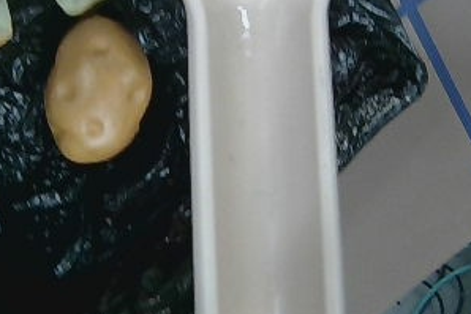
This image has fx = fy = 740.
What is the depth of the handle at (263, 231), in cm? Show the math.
Real size ≈ 2.9 cm
Opposite edges: (195, 233), (339, 229)
Size in pixels = √((339 - 195)² + (233 - 229)²) = 144 px
Depth = focal length · real size / size in pixels = 740 · 2.9 / 144 = 14.9 cm
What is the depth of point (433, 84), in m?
0.602
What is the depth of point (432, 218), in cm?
64.3
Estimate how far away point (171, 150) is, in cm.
48.4
